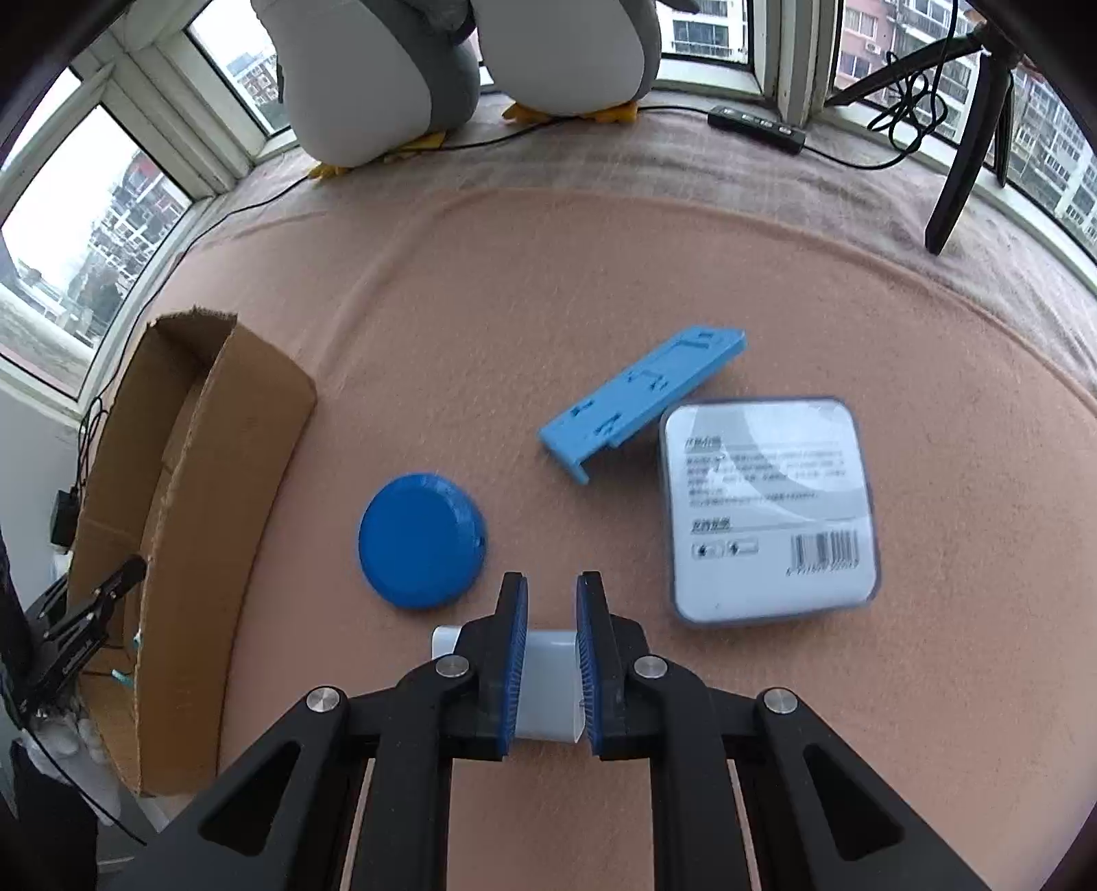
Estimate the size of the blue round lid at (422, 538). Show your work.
Real span: about 4.8 cm
Endpoints: (422, 473), (422, 608)
Apparent span = 608 - 473 = 135 px
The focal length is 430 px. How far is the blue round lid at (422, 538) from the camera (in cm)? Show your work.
Depth = focal length * real span / apparent span = 430 * 4.8 / 135 = 15.3 cm
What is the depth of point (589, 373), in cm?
16.4
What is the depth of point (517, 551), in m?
0.150
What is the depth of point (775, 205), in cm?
17.4
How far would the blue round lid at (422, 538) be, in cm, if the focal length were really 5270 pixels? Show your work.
Depth = focal length * real span / apparent span = 5270 * 4.8 / 135 = 187.4 cm
